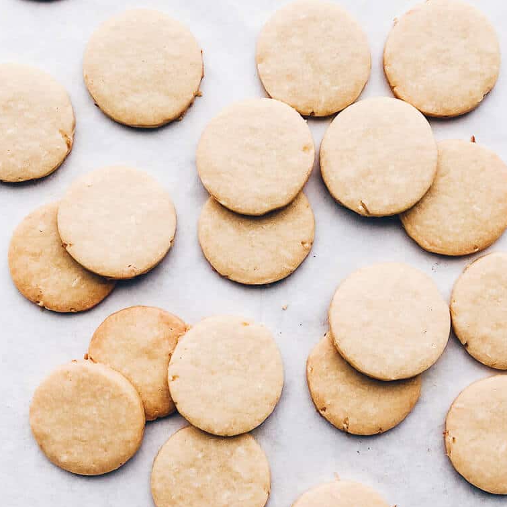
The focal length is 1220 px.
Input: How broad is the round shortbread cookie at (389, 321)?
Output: Best guess: 5.4 cm.
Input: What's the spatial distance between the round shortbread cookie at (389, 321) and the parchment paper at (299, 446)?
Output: My estimate is 7.1 cm.
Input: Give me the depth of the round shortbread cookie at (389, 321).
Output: It's about 53.3 cm away.
